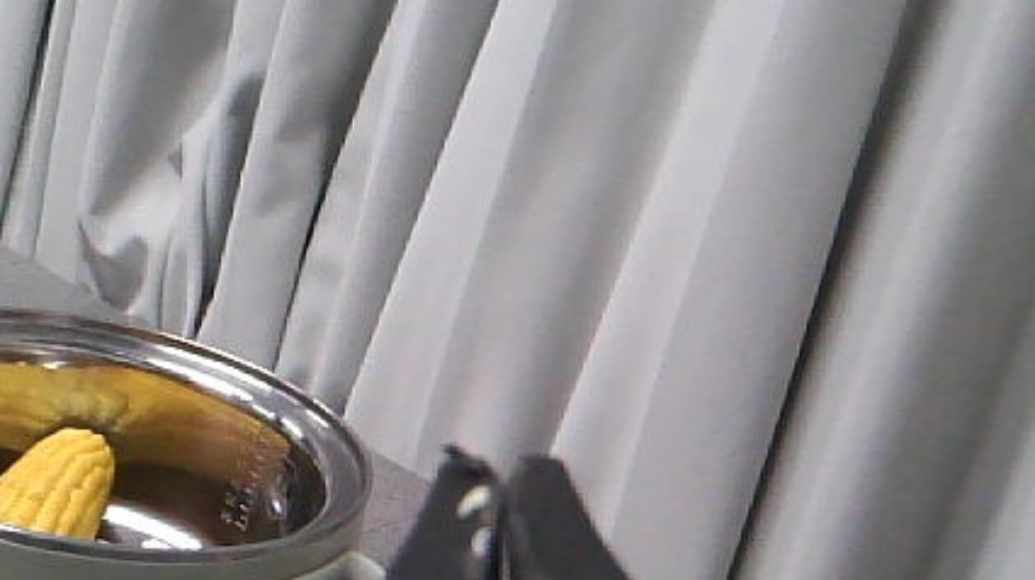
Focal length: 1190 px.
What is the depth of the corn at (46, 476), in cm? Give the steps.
Real span ≈ 4.5 cm
Endpoints: (9, 469), (111, 490)
Apparent span = √((111 − 9)² + (490 − 469)²) = 104 px
Depth = focal length × real span / apparent span = 1190 × 4.5 / 104 = 51.5 cm
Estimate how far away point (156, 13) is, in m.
1.063
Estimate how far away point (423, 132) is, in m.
0.920
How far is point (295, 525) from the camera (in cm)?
54.9
